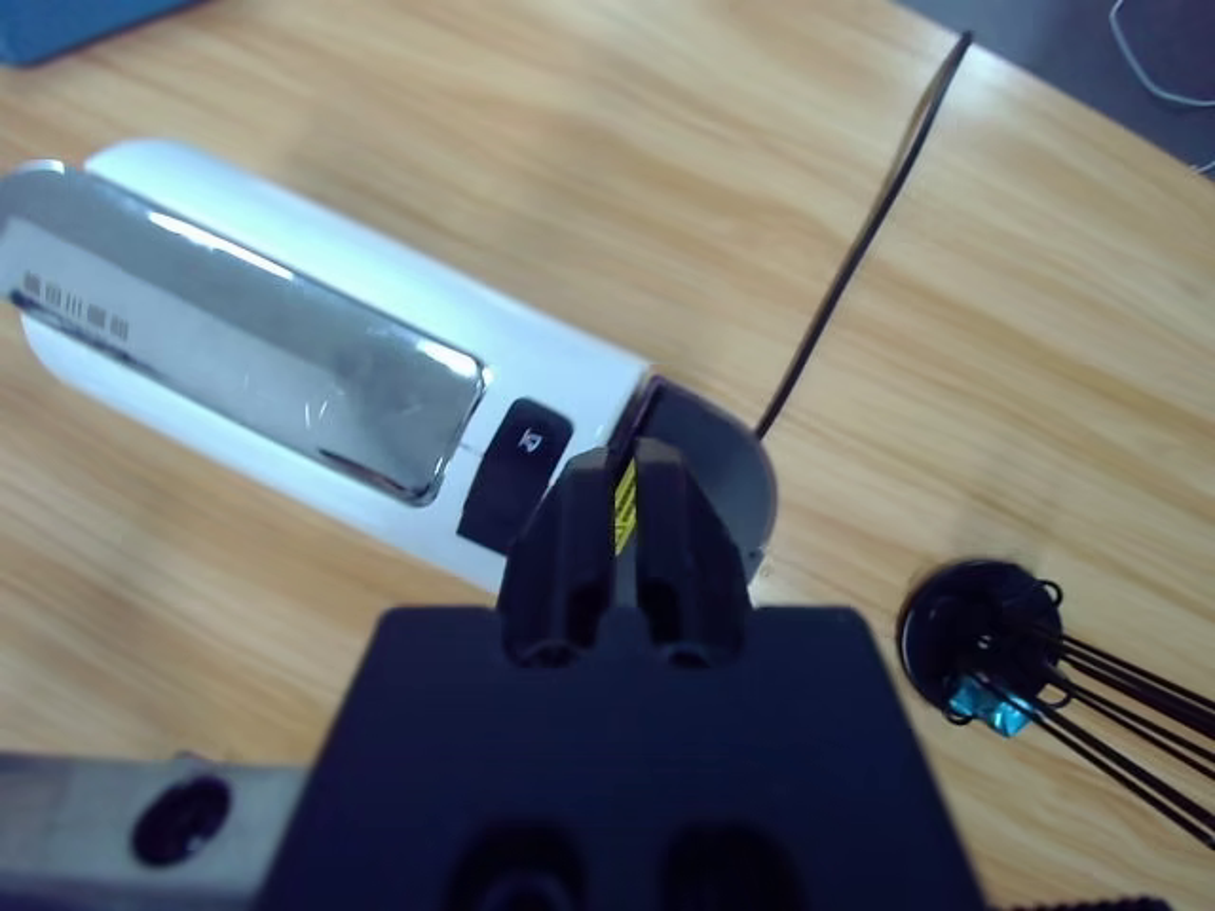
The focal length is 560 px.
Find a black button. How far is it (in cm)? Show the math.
Pixel: (534, 435)
Edge pixels: (480, 542), (544, 409)
Apparent size = √((544 − 480)² + (542 − 409)²) = 148 px
Real size ≈ 4.6 cm
Distance from the camera = focal length × real size ÷ apparent size = 560 × 4.6 ÷ 148 = 17.4 cm
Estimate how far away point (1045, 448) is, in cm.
38.3
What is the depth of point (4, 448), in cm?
39.6
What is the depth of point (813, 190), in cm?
37.5
